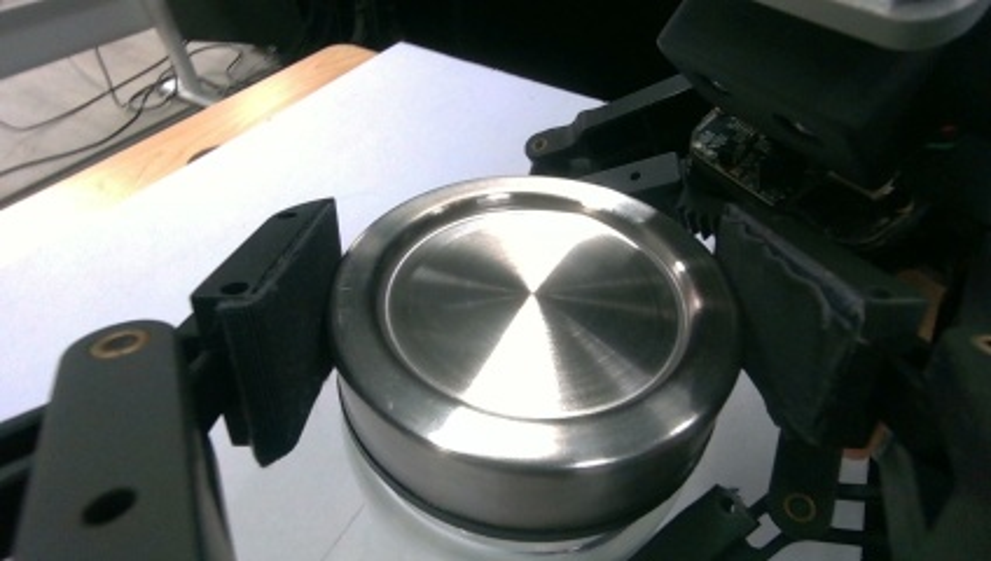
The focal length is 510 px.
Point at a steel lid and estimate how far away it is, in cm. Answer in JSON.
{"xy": [534, 312], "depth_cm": 9.1}
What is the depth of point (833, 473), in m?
0.110
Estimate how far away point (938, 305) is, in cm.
10.8
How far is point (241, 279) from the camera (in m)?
0.077
